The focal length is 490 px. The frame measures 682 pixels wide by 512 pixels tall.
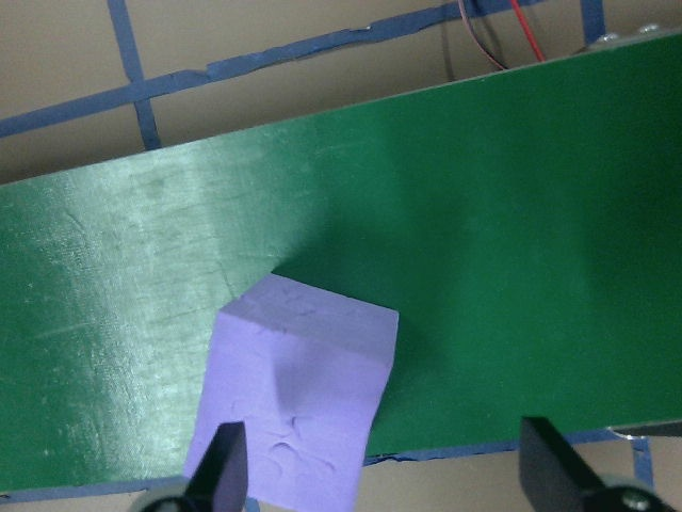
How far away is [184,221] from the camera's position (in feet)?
0.70

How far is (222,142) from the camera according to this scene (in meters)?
0.20

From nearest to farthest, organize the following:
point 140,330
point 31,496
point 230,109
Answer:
point 140,330
point 230,109
point 31,496

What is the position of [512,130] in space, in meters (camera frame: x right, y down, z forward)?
(0.064, -0.048, 0.189)

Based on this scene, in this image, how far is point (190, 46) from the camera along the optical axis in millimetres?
265

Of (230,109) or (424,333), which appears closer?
(424,333)

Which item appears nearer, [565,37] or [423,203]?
[423,203]

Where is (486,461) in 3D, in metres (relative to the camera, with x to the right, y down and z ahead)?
(0.083, 0.121, 0.290)

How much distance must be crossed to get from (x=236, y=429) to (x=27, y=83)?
0.25 metres

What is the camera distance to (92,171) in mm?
214

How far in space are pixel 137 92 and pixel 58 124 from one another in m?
0.05

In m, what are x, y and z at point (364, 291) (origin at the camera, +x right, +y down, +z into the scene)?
(0.008, 0.016, 0.210)

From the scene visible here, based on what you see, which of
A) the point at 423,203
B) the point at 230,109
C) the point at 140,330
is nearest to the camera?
the point at 423,203

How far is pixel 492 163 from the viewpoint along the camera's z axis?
0.632ft

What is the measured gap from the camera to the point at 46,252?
225mm

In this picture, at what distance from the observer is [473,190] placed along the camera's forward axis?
0.20 meters

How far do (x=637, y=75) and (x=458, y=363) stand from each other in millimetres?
130

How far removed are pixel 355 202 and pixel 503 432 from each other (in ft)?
0.38

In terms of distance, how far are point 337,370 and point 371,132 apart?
3.67 inches

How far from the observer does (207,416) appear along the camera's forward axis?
17.7 cm

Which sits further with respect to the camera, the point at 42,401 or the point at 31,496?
the point at 31,496

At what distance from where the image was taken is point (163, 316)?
22.4cm

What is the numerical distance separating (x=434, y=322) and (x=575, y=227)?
0.07 meters
